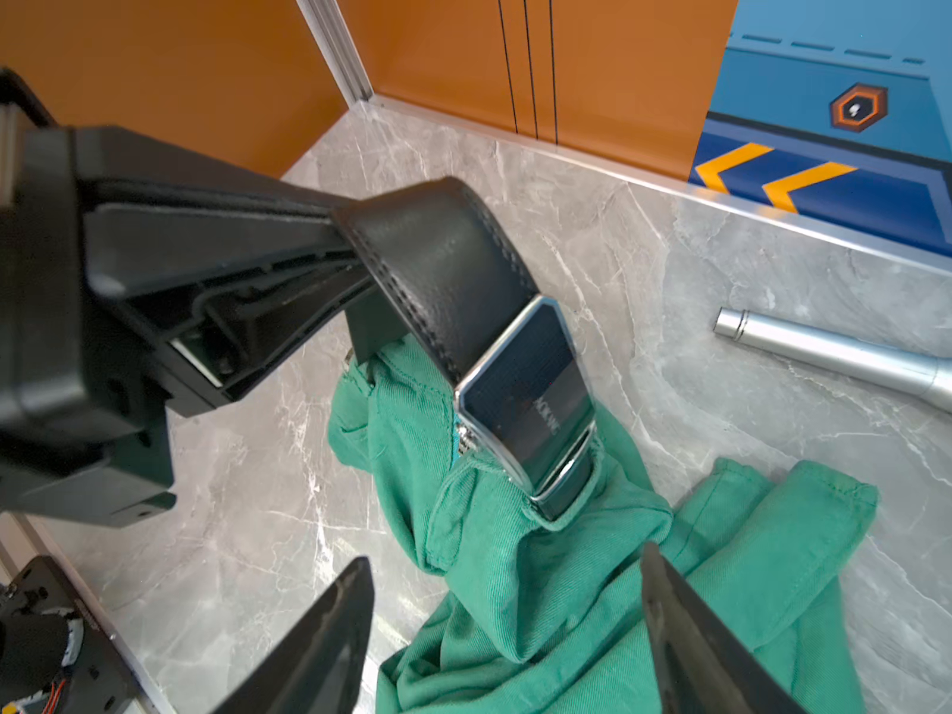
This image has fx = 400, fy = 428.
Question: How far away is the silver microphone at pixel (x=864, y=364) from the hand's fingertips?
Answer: 42.0 cm from the fingertips.

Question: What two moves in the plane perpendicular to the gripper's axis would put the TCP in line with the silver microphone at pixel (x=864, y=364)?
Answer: Shift 32.0 cm to the right and 8.7 cm down.

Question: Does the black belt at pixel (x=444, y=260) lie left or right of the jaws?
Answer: Easy: left.

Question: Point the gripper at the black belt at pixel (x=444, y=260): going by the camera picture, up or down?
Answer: Up, as the camera sees it.

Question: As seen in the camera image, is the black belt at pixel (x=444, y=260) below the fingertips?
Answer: Nope.

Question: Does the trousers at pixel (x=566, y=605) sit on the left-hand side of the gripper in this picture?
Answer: nope

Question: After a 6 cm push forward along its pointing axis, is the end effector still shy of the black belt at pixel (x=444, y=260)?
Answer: nope

